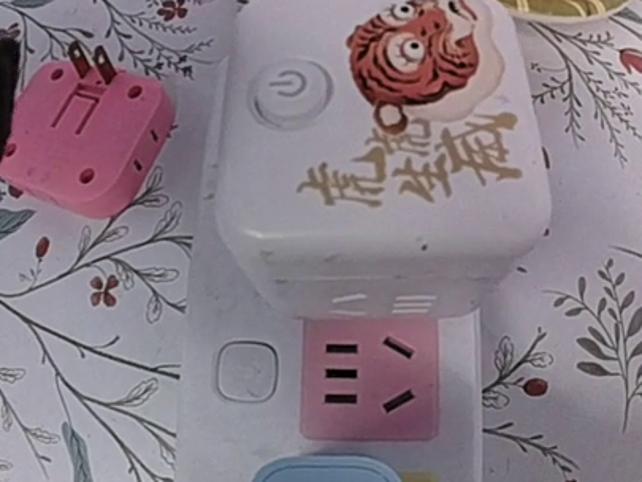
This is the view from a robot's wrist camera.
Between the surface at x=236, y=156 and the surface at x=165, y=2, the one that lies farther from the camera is the surface at x=165, y=2.
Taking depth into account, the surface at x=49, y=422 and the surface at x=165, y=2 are 7.1 inches apart.
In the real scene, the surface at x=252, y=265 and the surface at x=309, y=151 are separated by 0.8 inches, point to point.
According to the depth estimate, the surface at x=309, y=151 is 3.4 inches from the camera.
